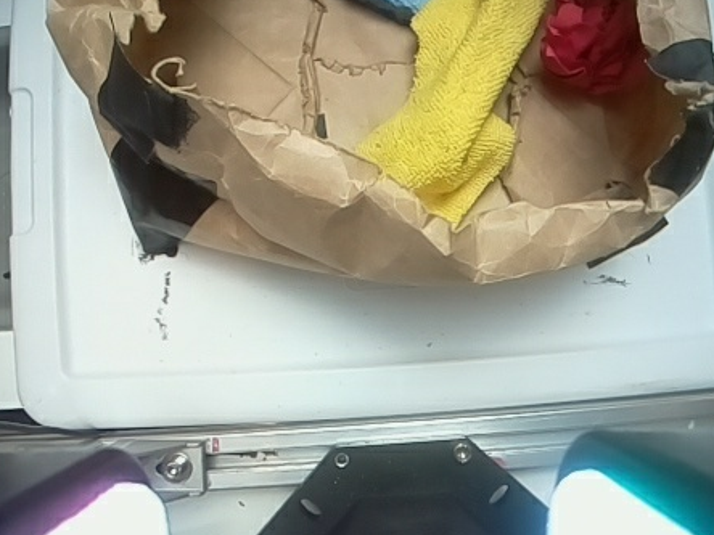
measured distance point x=8, y=182 to point x=79, y=196 (inches): 2.2
line length point x=671, y=410 to point x=92, y=49 (inches): 12.3
point x=221, y=281 / point x=459, y=26 distance (inches): 6.8
point x=92, y=49 camera range (inches): 7.4
sensor-to-point x=671, y=410 distance (inches): 10.6
point x=8, y=182 observed depth (inches): 11.5
distance from camera to point x=79, y=196 (inches): 10.9
point x=221, y=281 z-depth (inches): 10.7
